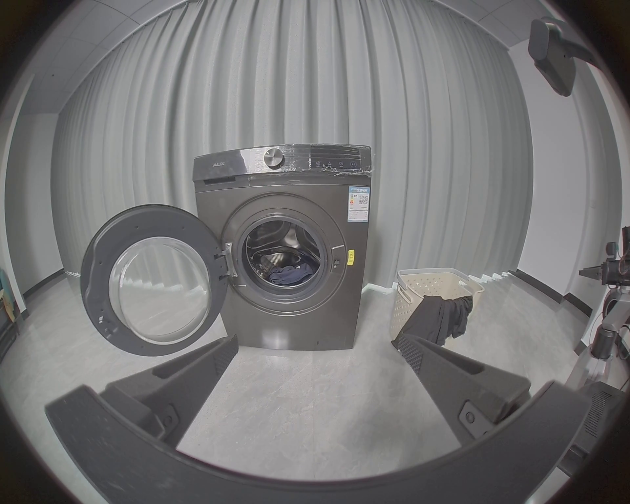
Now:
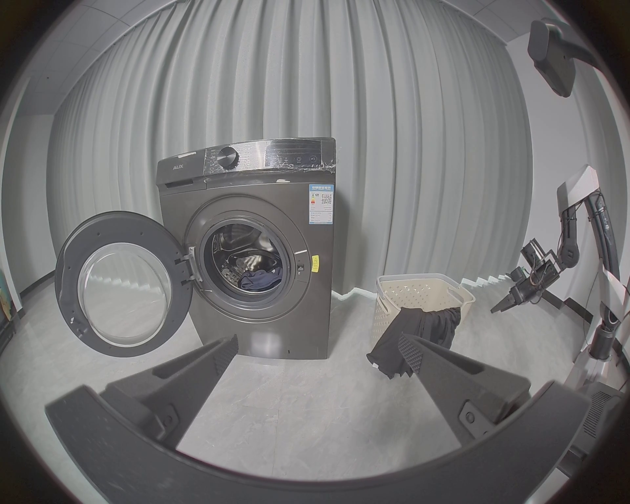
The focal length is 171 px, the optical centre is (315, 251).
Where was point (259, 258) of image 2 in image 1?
[281, 255]
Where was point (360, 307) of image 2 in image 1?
[376, 301]
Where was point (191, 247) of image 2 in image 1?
[228, 243]
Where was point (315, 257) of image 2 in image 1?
[351, 251]
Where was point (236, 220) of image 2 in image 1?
[277, 217]
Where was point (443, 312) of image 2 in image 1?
[458, 300]
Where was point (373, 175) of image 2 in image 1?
[387, 178]
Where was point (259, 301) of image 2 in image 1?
[292, 295]
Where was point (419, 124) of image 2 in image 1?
[429, 130]
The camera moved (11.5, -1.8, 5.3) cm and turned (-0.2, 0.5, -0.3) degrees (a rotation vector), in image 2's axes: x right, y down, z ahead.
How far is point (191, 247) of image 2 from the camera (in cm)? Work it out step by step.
Same point in image 1: (228, 243)
Lens distortion: too large to triangulate
Depth by eye ~ 51.4 cm
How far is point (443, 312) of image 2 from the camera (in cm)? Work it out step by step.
Same point in image 1: (458, 300)
Lens distortion: too large to triangulate
Depth by eye ~ 48.9 cm
